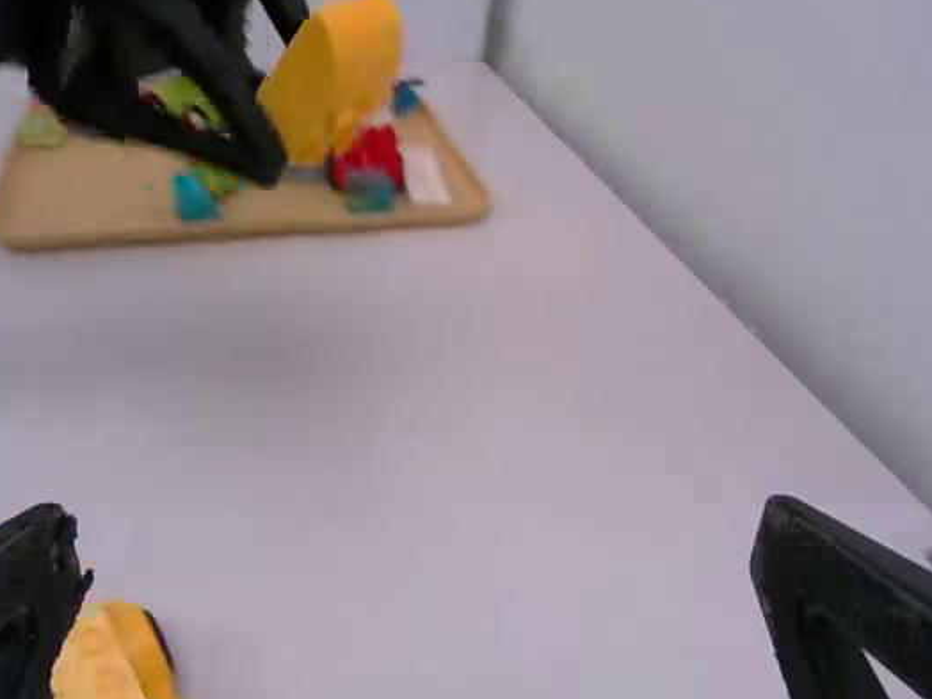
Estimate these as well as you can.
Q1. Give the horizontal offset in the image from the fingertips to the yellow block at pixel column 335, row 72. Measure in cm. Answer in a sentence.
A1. The left/right displacement of the yellow block at pixel column 335, row 72 relative to the tool tip is 2.2 cm to the left.

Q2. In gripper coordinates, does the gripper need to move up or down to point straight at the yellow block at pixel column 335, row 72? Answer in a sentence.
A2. In the gripper's frame, pointing straight at the yellow block at pixel column 335, row 72 requires the gripper to move up.

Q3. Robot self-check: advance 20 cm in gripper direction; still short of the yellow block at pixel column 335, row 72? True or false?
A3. false

